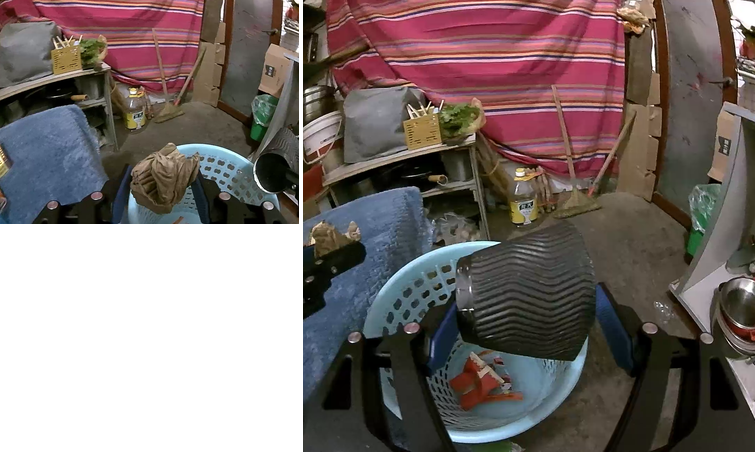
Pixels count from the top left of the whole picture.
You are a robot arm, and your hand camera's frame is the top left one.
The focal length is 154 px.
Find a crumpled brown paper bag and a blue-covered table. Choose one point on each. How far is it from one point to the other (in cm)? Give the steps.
Crumpled brown paper bag: at (165, 177), depth ~ 8.9 cm
Blue-covered table: at (43, 145), depth ~ 25.5 cm
Difference across the image ~ 25.0 cm
Depth difference = 25.5 - 8.9 = 16.6 cm
Distance = sqrt(difference across the image**2 + depth difference**2) = sqrt(25.0**2 + 16.6**2) = 30.0 cm
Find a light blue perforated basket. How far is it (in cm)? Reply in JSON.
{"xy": [222, 167], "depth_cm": 30.0}
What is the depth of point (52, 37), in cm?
51.4
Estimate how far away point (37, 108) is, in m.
0.689
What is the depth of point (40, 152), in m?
0.239
